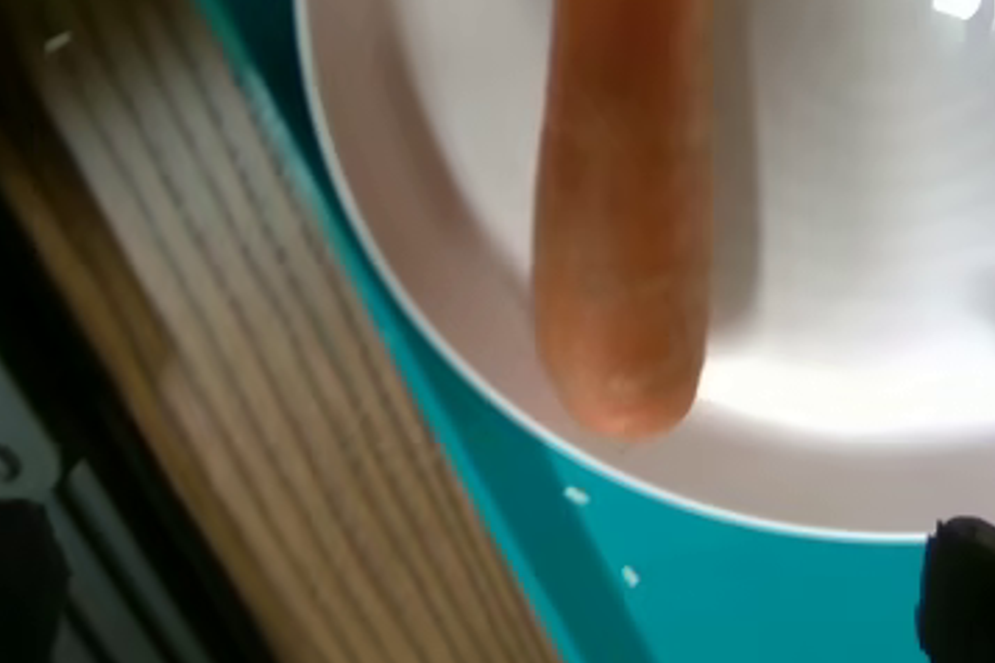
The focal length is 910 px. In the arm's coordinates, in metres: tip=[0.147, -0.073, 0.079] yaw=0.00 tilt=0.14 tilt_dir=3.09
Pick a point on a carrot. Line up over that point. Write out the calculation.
Carrot: at (622, 207)
Spot straight below the gripper: (536, 290)
Offset right in the picture ≈ 0.013 m
Offset up in the picture ≈ 0.017 m
Picture right, in the arm's axes = (cos(yaw), sin(yaw)) = (cos(0.00), sin(0.00)) = (1.000, 0.000)
Picture up, in the arm's axes = (-sin(yaw), cos(yaw)) = (0.000, 1.000)
Move = offset right × picture right + offset up × picture up = 0.013 × (1.000, 0.000) + 0.017 × (0.000, 1.000) = (0.013, 0.017) m
Target = tip + move = (0.147, -0.073) + (0.013, 0.017) = (0.160, -0.056) m
Distance to move = √(0.013² + 0.017²) = 0.021 m
Already lined up (within 0.02 m)? 0.021 ≥ 0.02, so no
